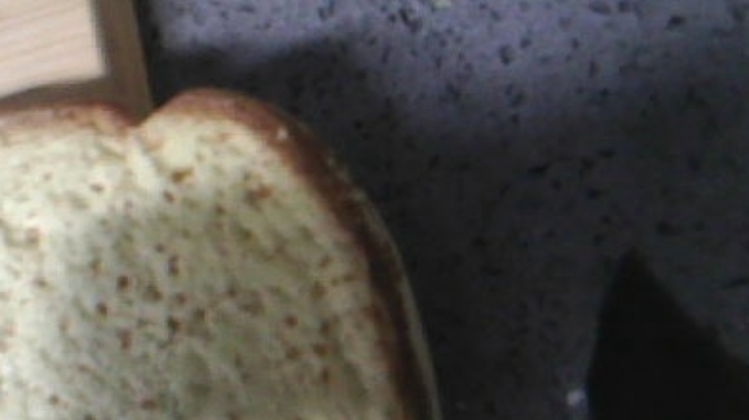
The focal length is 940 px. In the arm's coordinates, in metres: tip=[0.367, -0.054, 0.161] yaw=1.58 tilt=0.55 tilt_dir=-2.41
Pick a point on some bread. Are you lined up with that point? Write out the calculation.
Bread: pixel (180, 287)
Where the gripper would land: (326, 351)
Offset right in the image ≈ -0.023 m
Offset up in the image ≈ 0.008 m
Image right, in the arm's axes = (cos(yaw), sin(yaw)) = (cos(1.58), sin(1.58)) = (-0.009, 1.000)
Image up, in the arm's axes = (-sin(yaw), cos(yaw)) = (-1.000, -0.009)
Move = offset right × image right + offset up × image up = -0.023 × (-0.009, 1.000) + 0.008 × (-1.000, -0.009) = (-0.008, -0.023) m
Target = tip + move = (0.367, -0.054) + (-0.008, -0.023) = (0.359, -0.077) m
Distance to move = √((-0.008)² + (-0.023)²) = 0.024 m
Lined up (within 0.02 m)? 0.024 ≥ 0.02, so no
